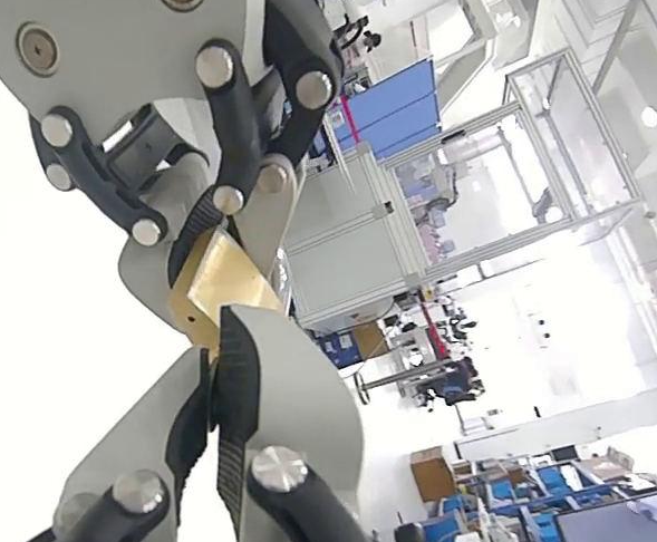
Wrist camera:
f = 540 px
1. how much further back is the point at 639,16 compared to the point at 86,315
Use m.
About 6.32m.
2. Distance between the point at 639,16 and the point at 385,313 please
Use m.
About 4.99m.
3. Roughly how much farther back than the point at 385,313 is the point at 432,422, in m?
About 3.62m.
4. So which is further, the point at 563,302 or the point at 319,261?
The point at 563,302.
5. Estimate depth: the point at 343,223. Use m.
About 3.48m.
